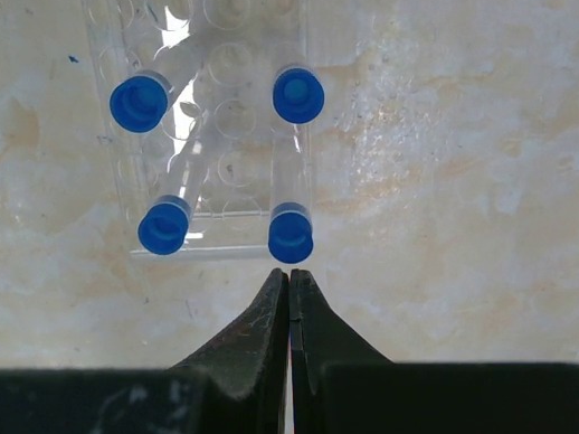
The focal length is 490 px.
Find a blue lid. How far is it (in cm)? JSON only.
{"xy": [296, 90], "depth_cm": 12.1}
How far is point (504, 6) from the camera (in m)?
0.195
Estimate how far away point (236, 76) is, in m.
0.200
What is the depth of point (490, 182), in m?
0.228
